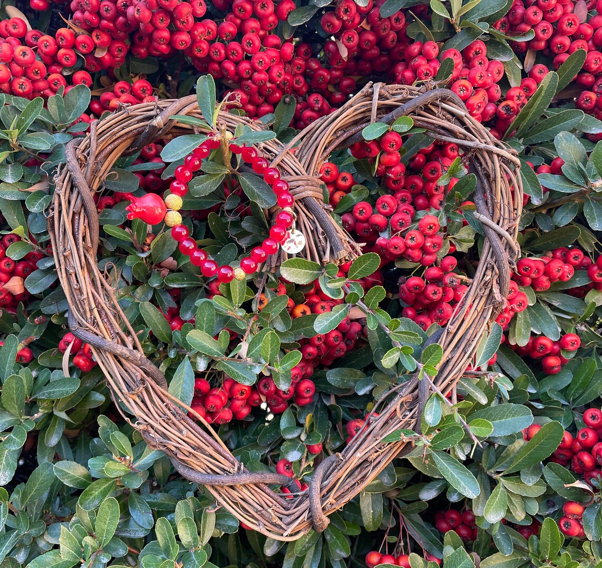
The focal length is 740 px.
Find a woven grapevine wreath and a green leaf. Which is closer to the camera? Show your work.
Woven grapevine wreath: pixel (323, 246), depth ≈ 35.5 cm
Green leaf: pixel (536, 104), depth ≈ 39.4 cm
Compare the depths: 35.5 < 39.4
Closer to the camera: woven grapevine wreath
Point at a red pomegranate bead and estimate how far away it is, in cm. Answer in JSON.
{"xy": [146, 208], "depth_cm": 34.1}
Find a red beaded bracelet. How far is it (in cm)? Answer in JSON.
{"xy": [181, 232], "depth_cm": 35.2}
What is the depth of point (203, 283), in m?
0.376
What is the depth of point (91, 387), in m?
0.372
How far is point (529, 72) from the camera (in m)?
0.420
